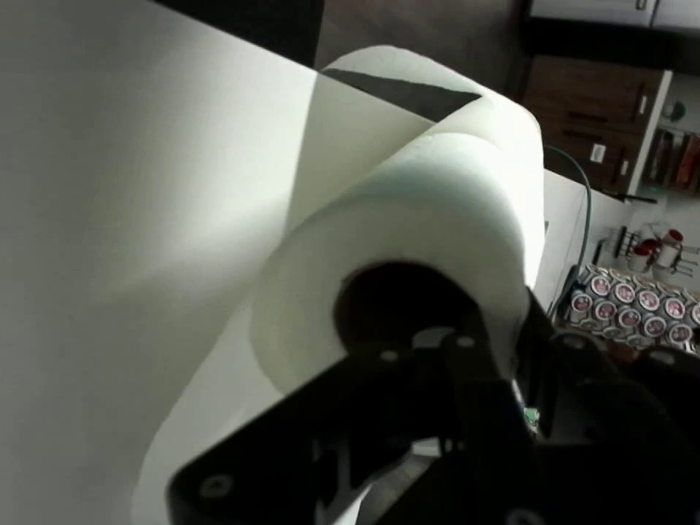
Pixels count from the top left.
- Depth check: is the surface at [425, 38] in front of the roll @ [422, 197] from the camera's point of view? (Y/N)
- N
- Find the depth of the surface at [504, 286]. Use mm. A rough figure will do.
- 142 millimeters
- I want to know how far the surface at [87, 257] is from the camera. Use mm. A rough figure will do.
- 201 millimeters
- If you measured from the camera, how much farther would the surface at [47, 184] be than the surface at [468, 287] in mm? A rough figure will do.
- 38 millimeters
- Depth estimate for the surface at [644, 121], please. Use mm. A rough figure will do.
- 2412 millimeters
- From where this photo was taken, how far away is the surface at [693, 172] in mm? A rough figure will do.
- 2599 millimeters
